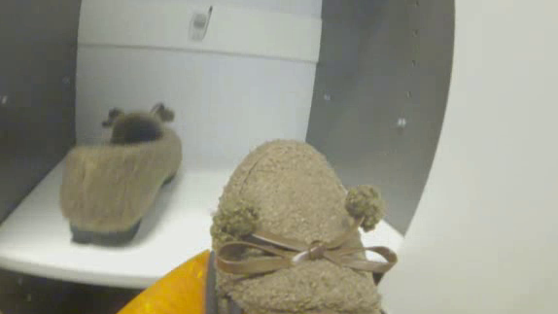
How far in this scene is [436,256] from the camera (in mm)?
223

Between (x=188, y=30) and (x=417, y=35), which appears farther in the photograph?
(x=188, y=30)

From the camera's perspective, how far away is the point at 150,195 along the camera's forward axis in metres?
0.212

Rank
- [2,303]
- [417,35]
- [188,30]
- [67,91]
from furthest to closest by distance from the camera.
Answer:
[188,30], [67,91], [417,35], [2,303]

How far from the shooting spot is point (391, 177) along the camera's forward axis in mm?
295

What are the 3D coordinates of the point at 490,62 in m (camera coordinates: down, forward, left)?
(-0.068, 0.178, -0.152)

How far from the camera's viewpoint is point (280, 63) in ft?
1.395

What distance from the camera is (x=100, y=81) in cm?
35.5

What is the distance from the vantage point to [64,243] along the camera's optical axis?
17.0cm

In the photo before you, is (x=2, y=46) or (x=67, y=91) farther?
(x=67, y=91)

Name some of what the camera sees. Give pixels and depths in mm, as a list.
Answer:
- white shelf [33, 245]: 155 mm
- shoe cabinet [3, 36]: 147 mm
- white back panel [202, 9]: 366 mm

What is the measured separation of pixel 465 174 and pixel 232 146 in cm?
31.9

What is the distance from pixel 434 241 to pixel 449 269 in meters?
0.032

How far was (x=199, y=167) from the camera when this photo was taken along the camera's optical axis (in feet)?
1.283

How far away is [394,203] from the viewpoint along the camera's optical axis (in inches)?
11.37

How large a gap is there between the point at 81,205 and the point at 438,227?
25.6 centimetres

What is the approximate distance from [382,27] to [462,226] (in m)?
0.232

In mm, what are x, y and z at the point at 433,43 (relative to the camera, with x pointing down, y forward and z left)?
(-104, 231, -135)
